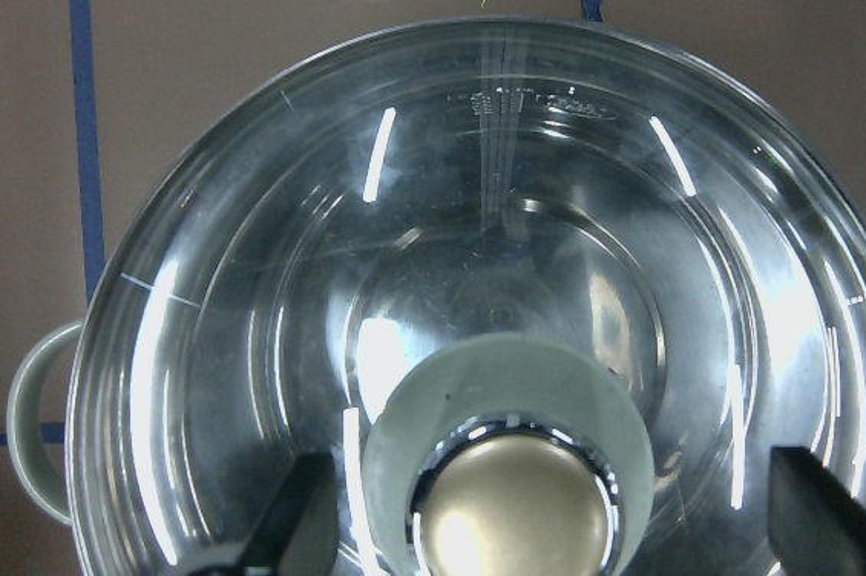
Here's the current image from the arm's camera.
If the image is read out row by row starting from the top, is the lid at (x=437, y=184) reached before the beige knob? yes
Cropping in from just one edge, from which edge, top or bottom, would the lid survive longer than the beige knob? bottom
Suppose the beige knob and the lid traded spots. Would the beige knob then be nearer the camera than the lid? no
